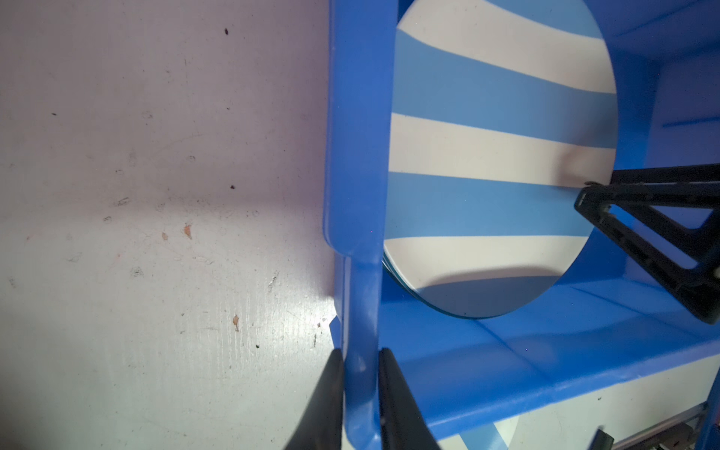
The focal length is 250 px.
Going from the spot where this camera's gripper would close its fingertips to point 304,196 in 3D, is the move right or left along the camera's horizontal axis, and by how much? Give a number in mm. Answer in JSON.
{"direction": "left", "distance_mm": 38}

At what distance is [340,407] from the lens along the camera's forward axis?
0.248 feet

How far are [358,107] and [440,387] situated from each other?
12.2 centimetres

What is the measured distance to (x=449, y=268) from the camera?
0.529 ft

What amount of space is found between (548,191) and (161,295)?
10.41 inches

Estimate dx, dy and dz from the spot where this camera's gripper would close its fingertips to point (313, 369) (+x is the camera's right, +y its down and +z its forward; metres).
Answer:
(-0.036, 0.054, 0.097)

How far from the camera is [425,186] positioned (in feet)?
0.481

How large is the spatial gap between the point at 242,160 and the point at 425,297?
0.139m

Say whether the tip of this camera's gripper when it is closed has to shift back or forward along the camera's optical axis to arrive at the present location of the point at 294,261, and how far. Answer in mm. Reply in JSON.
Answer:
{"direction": "forward", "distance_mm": 81}

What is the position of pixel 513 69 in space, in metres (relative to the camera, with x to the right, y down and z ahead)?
(0.093, -0.086, 0.155)

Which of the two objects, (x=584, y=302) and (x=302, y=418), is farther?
(x=584, y=302)

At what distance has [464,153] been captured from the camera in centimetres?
15.3

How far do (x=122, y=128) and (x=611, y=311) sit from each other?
1.174 feet

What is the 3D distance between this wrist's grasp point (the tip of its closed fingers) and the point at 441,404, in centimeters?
4.8

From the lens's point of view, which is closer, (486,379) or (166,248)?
(486,379)

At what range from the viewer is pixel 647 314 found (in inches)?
7.95

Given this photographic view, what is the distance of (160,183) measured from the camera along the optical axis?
14.6cm

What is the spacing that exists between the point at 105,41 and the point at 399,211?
0.175m

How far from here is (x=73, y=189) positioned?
5.29 inches

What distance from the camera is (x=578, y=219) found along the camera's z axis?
19.3 cm

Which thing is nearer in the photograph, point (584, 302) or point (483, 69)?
point (483, 69)

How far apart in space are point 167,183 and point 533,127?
23.1cm

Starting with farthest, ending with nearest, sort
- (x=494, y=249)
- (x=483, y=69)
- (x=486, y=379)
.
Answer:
1. (x=494, y=249)
2. (x=483, y=69)
3. (x=486, y=379)

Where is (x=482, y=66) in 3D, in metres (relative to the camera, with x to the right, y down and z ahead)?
(0.070, -0.084, 0.147)

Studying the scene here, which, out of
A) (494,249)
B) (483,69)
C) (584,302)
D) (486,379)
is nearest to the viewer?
(486,379)

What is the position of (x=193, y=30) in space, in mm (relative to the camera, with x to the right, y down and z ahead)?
(-94, -100, 141)

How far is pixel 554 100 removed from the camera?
0.169 meters
